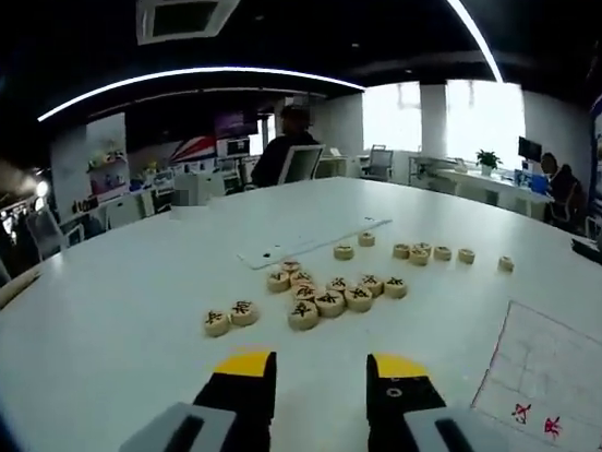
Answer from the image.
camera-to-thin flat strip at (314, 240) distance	1.2 feet.
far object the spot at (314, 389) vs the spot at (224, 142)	The spot at (224, 142).
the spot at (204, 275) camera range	0.9 feet.
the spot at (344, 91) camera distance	17.6 feet.
